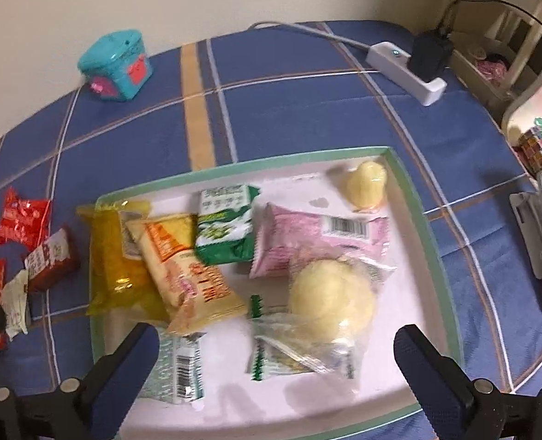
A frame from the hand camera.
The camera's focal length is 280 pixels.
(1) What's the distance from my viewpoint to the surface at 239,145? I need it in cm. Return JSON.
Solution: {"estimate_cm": 29.4}
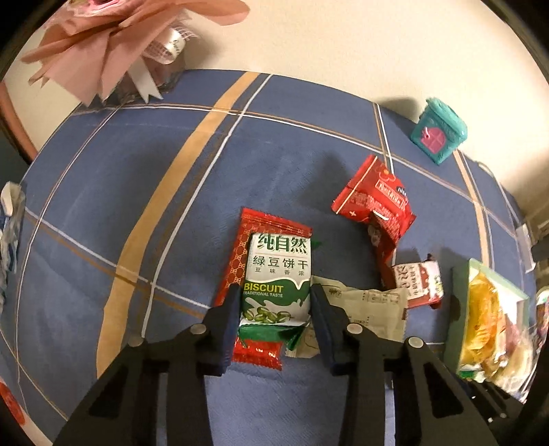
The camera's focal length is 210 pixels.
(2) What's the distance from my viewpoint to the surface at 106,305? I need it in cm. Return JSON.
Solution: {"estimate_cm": 13.5}
